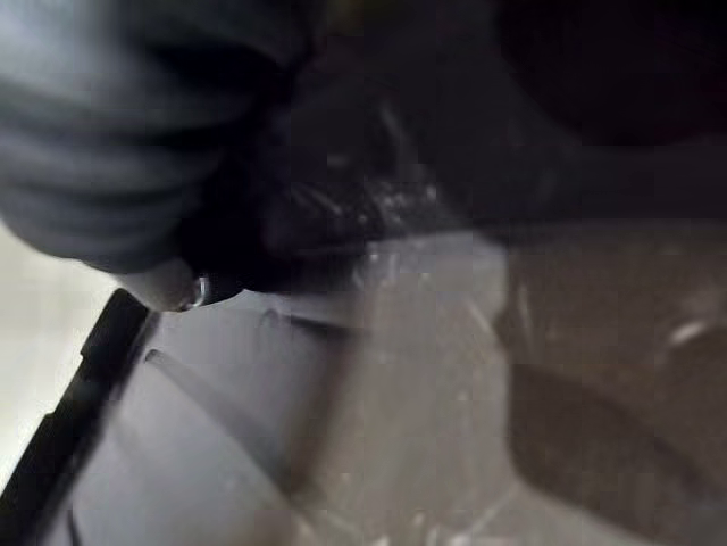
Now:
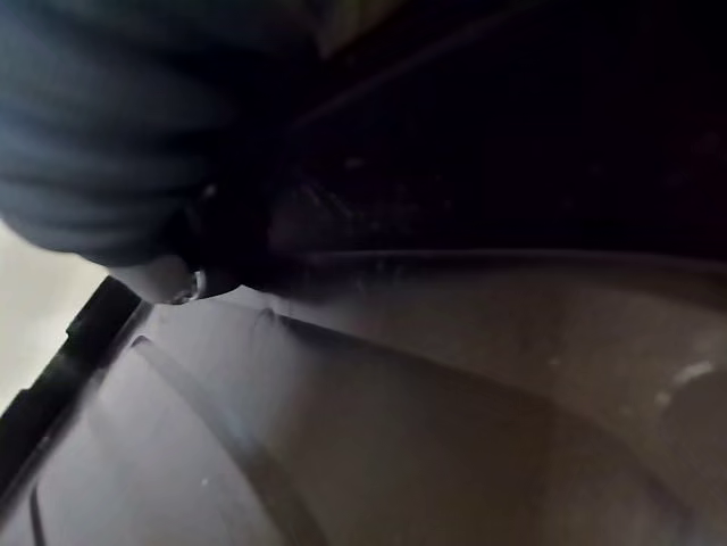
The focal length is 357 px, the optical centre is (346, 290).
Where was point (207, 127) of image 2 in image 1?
on the gripper
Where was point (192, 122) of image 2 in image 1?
on the gripper
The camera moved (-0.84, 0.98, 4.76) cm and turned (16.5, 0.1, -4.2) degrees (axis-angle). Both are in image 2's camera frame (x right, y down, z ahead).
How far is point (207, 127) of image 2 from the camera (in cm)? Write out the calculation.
Same point in image 1: it moves with the camera, so can't triangulate
Estimated depth: about 7.5 cm
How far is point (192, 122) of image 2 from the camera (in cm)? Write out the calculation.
Same point in image 1: it moves with the camera, so can't triangulate
Estimated depth: about 7.2 cm
